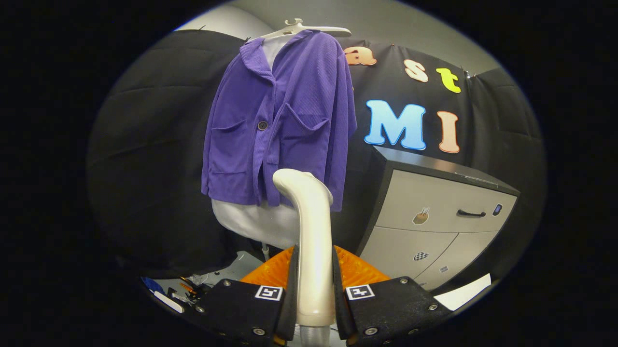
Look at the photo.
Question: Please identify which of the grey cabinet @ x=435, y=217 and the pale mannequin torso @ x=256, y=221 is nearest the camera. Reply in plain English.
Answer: Looking at the grey cabinet @ x=435, y=217 and the pale mannequin torso @ x=256, y=221, the camera sits closer to the grey cabinet.

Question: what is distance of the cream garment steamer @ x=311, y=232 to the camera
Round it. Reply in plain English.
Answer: From the lens, the cream garment steamer @ x=311, y=232 is about 5 in away.

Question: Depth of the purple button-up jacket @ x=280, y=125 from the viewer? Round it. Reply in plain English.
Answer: The depth of the purple button-up jacket @ x=280, y=125 is 12 in.

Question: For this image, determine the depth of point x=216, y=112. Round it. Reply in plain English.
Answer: From the lens, point x=216, y=112 is about 13 in away.

